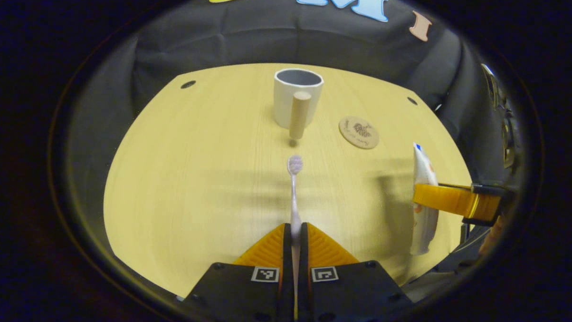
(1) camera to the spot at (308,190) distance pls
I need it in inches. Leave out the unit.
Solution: 8.3
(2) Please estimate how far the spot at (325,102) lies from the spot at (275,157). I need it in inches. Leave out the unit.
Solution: 8.5
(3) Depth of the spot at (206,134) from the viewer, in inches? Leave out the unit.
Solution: 10.0
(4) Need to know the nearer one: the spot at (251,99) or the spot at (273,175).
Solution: spot at (273,175)
